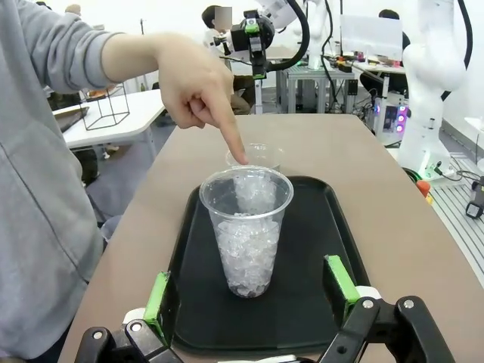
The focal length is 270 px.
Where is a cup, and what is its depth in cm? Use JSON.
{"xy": [246, 200], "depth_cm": 31.6}
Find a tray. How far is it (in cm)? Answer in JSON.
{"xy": [290, 319], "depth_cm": 30.0}
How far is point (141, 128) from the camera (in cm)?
83.2
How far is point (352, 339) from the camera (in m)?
0.075
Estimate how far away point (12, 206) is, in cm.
26.2
